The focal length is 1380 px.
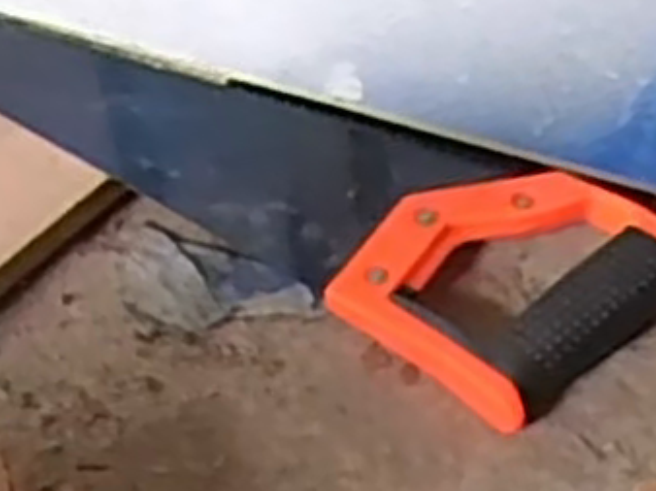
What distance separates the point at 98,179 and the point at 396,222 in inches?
5.33

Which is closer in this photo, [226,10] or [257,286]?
[257,286]

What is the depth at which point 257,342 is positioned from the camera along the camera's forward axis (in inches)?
23.19

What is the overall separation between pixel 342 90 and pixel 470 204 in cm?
8.6

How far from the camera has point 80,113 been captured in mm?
631

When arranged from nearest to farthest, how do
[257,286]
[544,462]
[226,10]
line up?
[544,462]
[257,286]
[226,10]

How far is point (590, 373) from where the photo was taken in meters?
0.570

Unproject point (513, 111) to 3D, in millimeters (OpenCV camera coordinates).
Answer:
(85, -61, 629)

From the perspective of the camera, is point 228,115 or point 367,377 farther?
point 228,115

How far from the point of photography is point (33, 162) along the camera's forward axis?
2.051 ft

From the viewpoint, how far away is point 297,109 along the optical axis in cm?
64.2

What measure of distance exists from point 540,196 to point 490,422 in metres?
0.110

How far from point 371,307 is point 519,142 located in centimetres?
11.2

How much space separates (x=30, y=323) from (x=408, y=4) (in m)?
0.232

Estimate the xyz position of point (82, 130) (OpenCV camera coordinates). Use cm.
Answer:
(-11.1, -5.1, 62.6)

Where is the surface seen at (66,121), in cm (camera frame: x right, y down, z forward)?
(-11.8, -5.6, 63.0)

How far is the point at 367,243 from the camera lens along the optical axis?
0.588 meters

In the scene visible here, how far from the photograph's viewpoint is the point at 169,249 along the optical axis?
2.032 feet

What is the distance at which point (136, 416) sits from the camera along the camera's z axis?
0.569 meters

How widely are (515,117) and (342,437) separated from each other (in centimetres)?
17.3

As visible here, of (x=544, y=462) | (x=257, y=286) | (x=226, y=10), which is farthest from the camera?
(x=226, y=10)

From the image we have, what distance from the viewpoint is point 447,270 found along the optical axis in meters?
0.601

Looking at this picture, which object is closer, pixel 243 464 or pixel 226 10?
pixel 243 464
